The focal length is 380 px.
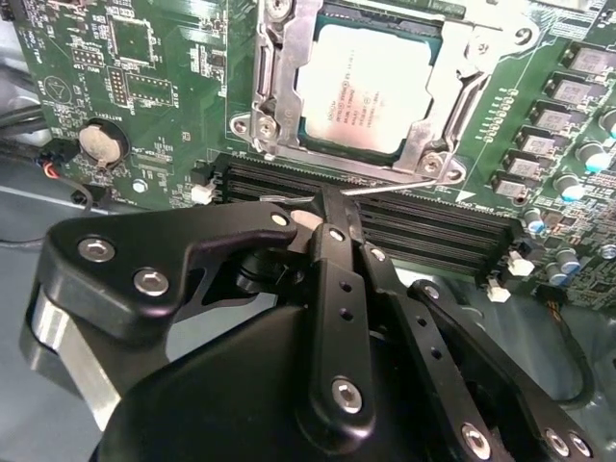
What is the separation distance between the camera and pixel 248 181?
18.3 cm

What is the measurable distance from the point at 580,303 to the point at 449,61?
6.22 inches

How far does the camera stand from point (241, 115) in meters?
0.163

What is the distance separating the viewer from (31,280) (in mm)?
171

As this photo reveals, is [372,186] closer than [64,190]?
Yes

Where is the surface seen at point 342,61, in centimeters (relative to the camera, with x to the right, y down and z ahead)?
(1.3, -5.9, 13.4)

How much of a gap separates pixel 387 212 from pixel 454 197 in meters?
0.031

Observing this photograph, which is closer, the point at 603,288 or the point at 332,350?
the point at 332,350

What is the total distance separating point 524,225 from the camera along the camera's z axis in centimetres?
17.3

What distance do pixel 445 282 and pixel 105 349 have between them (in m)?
0.178

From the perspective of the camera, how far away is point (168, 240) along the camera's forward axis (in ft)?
0.269

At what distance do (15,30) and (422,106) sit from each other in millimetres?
167

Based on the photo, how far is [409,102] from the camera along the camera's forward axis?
14.1 cm

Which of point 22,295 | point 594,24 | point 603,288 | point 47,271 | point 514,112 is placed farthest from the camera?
point 603,288

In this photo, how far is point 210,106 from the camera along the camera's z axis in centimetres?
16.3

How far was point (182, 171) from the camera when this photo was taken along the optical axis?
18.9 cm

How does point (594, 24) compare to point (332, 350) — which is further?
point (594, 24)

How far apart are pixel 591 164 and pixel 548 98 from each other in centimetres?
3.1

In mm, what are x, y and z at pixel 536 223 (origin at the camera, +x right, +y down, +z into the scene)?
(100, -2, 165)

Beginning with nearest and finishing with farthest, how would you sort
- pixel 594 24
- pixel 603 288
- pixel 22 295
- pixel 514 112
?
pixel 594 24 < pixel 514 112 < pixel 22 295 < pixel 603 288

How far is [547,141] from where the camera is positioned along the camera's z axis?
0.142 m

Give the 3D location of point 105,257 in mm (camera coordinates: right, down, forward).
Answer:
(-37, 5, 70)

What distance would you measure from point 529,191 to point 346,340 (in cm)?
13.2
